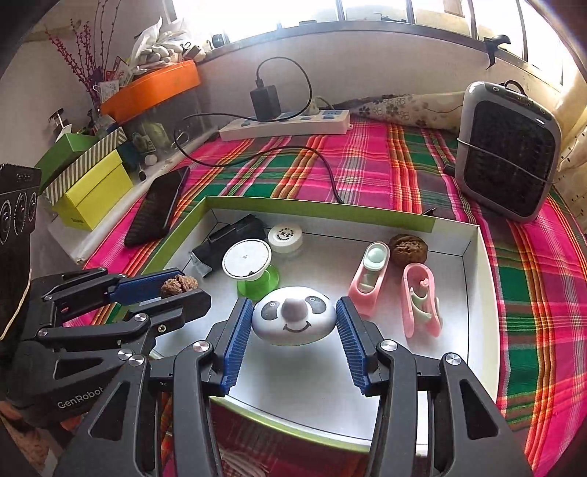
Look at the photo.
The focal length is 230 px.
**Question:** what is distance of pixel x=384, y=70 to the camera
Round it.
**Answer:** approximately 32 centimeters

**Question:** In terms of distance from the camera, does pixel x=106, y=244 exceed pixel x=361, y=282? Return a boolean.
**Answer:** true

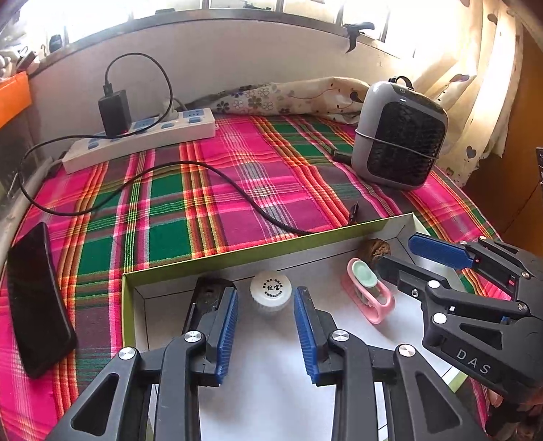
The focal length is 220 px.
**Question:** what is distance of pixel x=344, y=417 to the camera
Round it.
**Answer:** approximately 4 centimeters

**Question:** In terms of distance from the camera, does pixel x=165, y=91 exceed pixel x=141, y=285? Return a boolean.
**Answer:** true

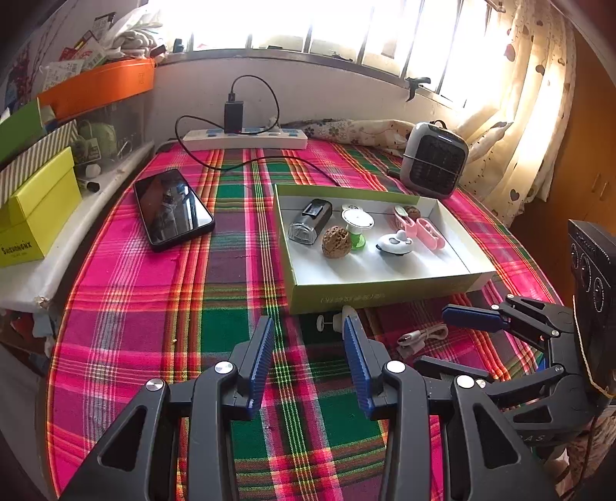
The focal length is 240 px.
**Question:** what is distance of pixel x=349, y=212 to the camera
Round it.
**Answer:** approximately 24 centimeters

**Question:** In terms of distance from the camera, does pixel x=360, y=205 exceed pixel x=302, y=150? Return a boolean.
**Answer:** false

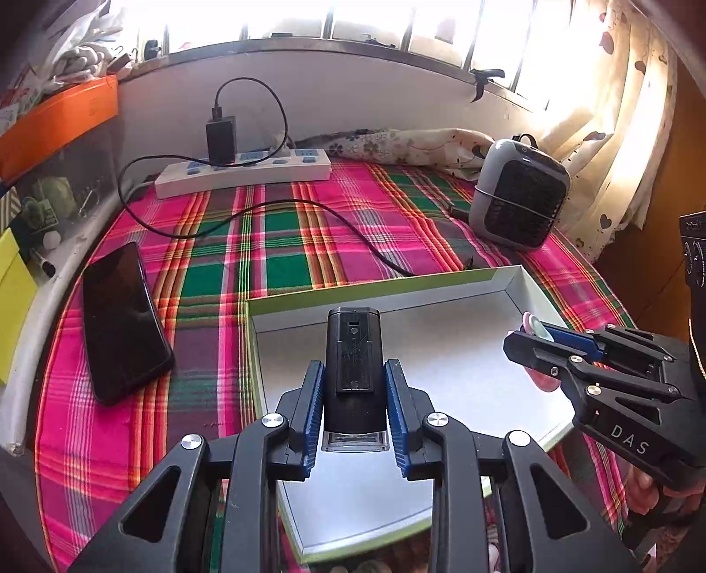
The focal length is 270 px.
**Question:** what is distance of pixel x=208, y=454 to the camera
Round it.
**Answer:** approximately 6 centimeters

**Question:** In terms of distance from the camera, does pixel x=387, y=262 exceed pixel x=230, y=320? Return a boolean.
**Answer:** true

